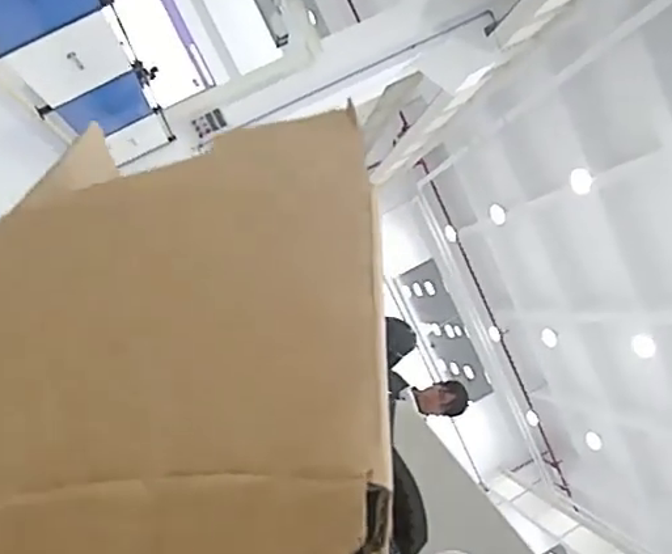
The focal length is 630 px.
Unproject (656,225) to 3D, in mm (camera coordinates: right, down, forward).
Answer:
(4251, -703, 8326)

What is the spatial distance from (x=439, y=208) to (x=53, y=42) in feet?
20.62

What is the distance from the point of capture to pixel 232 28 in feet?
25.69

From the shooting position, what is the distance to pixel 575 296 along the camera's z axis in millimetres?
9501

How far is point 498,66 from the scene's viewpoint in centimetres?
916.7

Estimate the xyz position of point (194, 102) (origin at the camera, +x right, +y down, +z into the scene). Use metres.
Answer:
(-1.560, -1.894, 7.614)

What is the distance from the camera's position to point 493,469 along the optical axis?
912.5 cm

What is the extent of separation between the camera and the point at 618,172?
8.65 meters

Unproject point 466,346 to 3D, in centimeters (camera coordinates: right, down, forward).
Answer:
(196.9, 102.3, 936.4)

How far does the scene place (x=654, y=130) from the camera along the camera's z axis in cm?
822.9

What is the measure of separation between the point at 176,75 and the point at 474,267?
5128mm

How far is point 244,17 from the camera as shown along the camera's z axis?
7.87 meters

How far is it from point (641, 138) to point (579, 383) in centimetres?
359.1

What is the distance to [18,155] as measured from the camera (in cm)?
475.3

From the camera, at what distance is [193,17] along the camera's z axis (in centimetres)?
774.4
